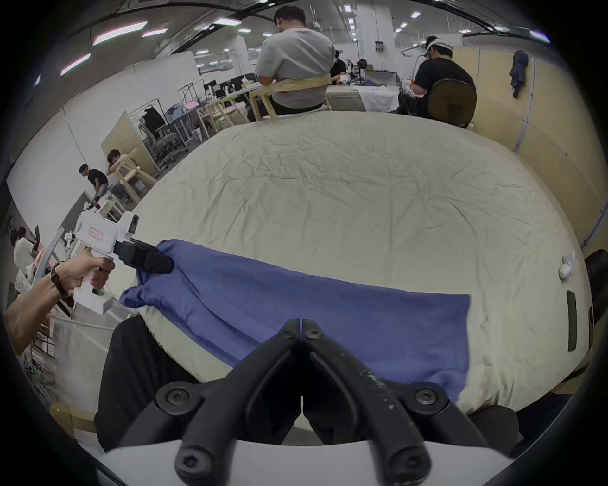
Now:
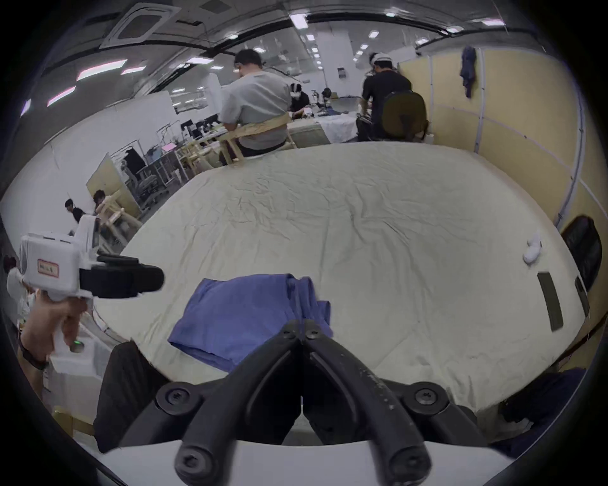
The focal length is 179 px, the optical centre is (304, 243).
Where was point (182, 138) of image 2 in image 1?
[205, 97]
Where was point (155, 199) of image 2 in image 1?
[173, 158]
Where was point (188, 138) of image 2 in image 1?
[211, 97]
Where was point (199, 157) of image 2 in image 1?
[223, 116]
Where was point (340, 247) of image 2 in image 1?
[409, 221]
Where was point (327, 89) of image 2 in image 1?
[363, 60]
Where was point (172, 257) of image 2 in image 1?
[193, 213]
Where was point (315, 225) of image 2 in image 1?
[377, 192]
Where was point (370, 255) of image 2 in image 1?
[440, 237]
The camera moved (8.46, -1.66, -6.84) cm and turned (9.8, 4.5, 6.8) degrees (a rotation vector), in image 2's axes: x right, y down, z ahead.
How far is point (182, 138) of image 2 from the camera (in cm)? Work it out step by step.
Match in image 1: (205, 97)
Lens distortion: too large to triangulate
Depth ≈ 375.1 cm
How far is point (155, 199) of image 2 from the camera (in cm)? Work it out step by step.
Match in image 1: (173, 158)
Lens distortion: too large to triangulate
Depth ≈ 266.7 cm
